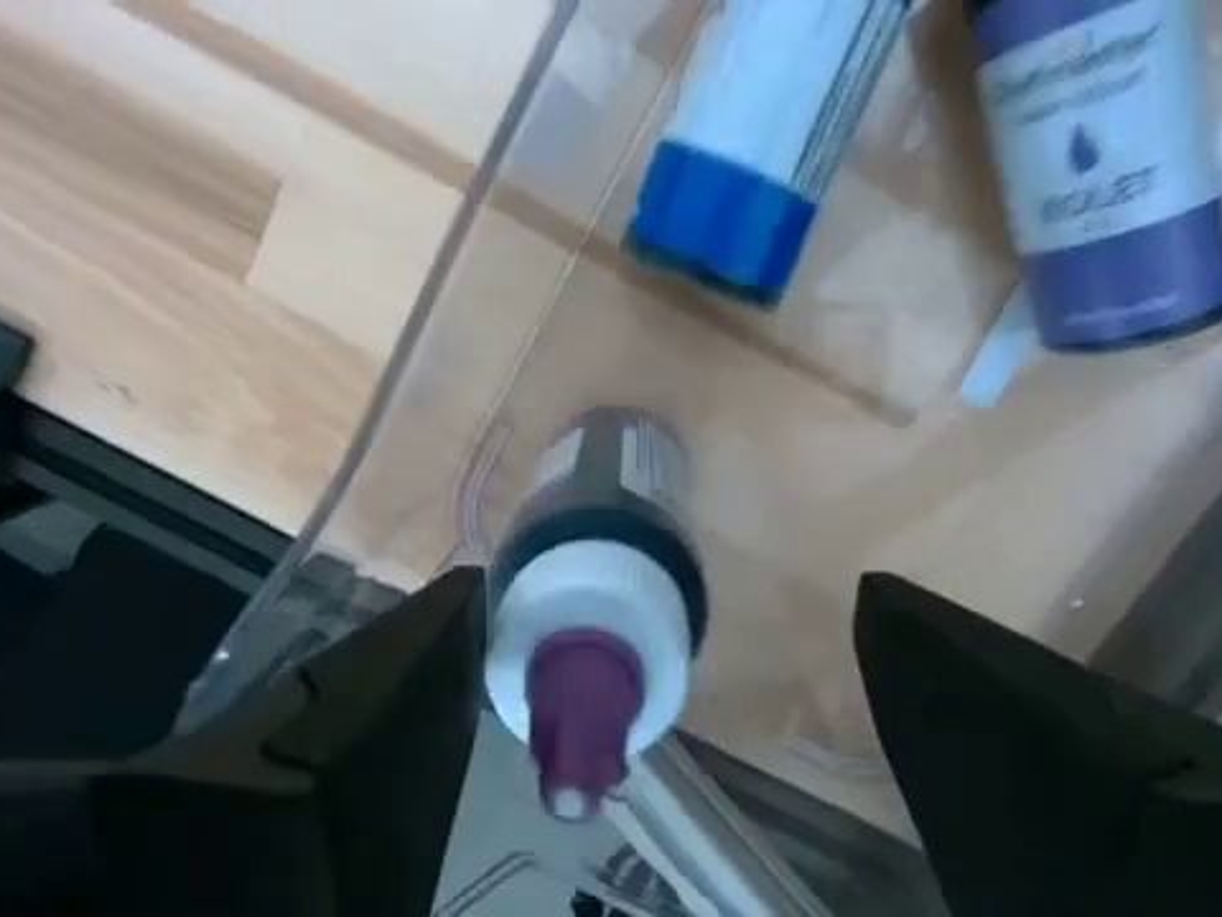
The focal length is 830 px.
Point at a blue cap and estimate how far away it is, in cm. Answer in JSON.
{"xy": [724, 220], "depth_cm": 15.1}
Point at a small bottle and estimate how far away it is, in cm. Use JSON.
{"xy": [790, 54], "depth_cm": 14.3}
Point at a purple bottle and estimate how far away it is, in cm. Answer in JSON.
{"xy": [1095, 103], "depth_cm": 14.2}
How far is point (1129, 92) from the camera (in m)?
0.14
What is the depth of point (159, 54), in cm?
18.5
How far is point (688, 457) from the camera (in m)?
0.20
